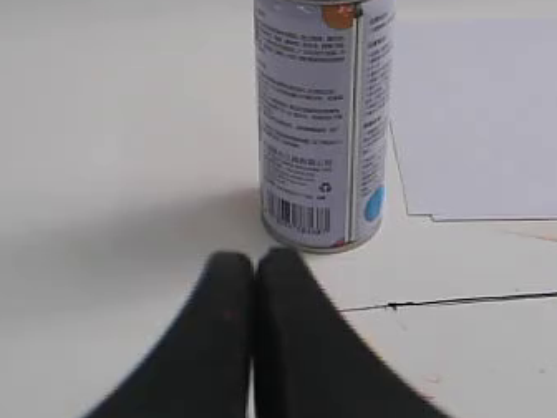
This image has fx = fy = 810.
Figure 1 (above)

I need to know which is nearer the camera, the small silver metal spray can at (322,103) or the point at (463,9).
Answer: small silver metal spray can at (322,103)
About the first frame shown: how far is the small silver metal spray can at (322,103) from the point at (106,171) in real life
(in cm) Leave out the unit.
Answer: 15.9
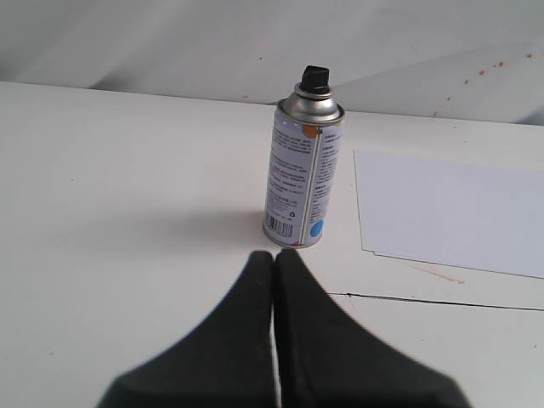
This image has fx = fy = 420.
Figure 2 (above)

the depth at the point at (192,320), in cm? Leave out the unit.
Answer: 32.2
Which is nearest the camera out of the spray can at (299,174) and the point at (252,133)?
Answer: spray can at (299,174)
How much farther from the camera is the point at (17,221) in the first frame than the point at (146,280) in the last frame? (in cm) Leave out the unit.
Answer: 6.3
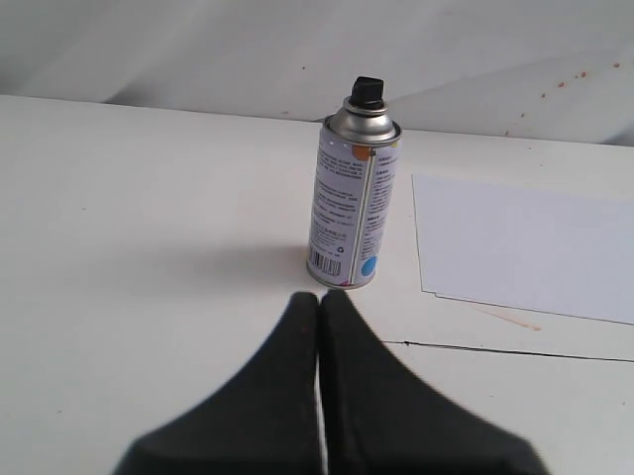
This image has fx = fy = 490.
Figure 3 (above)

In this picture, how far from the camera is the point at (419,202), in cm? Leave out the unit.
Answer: 52.6
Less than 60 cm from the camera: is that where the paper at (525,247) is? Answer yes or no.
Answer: Yes.
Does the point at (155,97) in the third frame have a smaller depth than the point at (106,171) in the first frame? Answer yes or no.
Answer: No.
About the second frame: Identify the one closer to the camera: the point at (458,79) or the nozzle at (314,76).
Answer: nozzle at (314,76)
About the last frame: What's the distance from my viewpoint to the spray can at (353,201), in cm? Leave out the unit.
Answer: 34.7
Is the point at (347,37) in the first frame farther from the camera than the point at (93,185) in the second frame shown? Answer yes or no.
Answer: No.
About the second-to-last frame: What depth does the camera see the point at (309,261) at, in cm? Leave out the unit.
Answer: 38.7
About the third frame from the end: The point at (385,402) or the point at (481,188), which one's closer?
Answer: point at (385,402)
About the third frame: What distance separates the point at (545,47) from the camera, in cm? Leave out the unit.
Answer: 62.5
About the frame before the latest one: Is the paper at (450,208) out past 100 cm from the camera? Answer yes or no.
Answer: No.
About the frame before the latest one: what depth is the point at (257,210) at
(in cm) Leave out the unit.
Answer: 44.5
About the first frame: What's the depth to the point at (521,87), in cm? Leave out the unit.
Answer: 50.1
